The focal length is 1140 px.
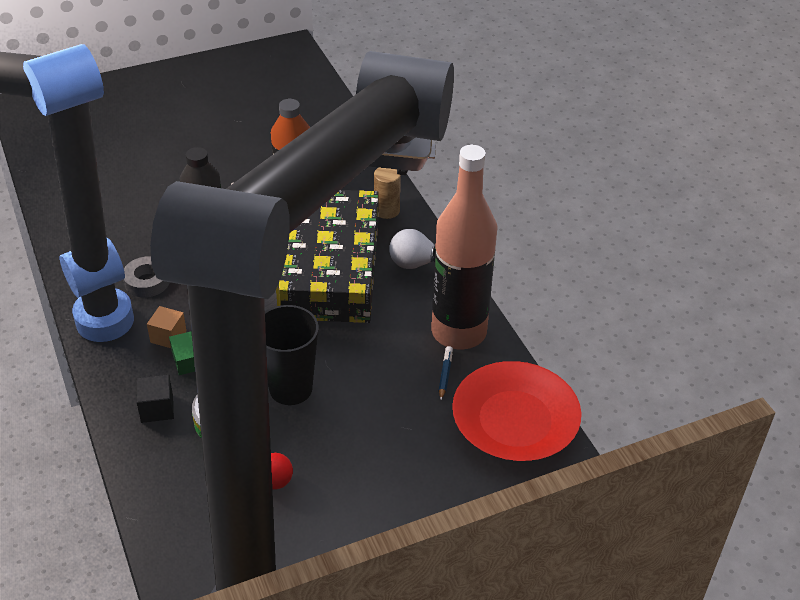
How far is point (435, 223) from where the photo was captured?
171.1cm

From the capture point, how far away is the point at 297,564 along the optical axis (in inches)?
36.61

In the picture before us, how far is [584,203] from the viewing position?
3.008 meters

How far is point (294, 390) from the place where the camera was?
4.699 feet

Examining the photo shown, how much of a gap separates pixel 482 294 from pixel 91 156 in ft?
1.681

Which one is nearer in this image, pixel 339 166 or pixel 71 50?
pixel 339 166

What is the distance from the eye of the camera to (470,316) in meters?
1.487

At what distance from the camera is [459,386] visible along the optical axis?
1454mm

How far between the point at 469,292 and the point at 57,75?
1.859ft

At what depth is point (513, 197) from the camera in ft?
9.913

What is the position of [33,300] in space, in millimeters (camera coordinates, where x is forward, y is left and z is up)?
(2721, 874, -1)

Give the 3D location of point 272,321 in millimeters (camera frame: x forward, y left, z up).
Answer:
(1428, 160, -27)

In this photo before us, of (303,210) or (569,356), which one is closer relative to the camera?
(303,210)

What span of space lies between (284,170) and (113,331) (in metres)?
0.746

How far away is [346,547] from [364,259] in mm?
677

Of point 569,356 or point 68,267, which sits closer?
point 68,267

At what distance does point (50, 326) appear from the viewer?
231.4cm
